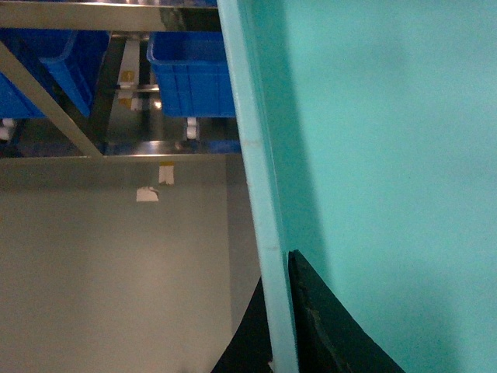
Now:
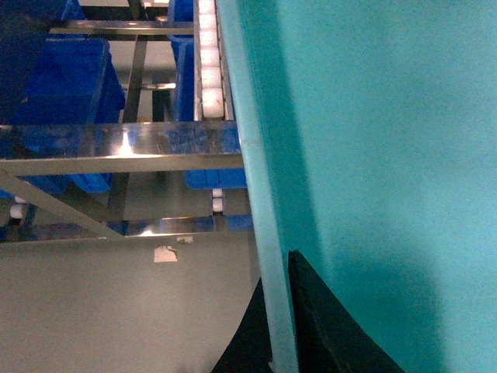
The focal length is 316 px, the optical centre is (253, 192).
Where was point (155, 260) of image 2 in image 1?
[138, 199]
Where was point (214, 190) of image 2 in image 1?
[189, 119]
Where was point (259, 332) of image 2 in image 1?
on the gripper
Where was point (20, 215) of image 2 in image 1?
[7, 137]
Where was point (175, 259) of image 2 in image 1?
[156, 199]
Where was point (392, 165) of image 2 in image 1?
out of view
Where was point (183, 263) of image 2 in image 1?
[164, 204]
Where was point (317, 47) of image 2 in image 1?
out of view
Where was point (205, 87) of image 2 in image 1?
out of view
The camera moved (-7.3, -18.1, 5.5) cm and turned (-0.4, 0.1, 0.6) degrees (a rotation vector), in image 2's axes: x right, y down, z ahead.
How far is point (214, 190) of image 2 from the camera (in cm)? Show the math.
Match in image 1: (189, 119)
Lens distortion: small
Without the rotation = (189, 119) rotated by (0.4, -0.1, -0.6) degrees = (188, 117)
Disparity in y = 117 − 190 = -73 px
Pixels from centre = 117 − 192 = -75 px
Depth = (focal length × move down − pixels from centre × move ahead) / disparity = (316 × (-18.1) − (-75) × 5.5) / (-73) = (-5719.6 − (-412.5)) / (-73) = -5307.1 / (-73) = 72.7 cm
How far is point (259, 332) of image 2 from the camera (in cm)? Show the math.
Match in image 1: it moves with the camera, so can't triangulate
Depth by eye ≈ 6.6 cm
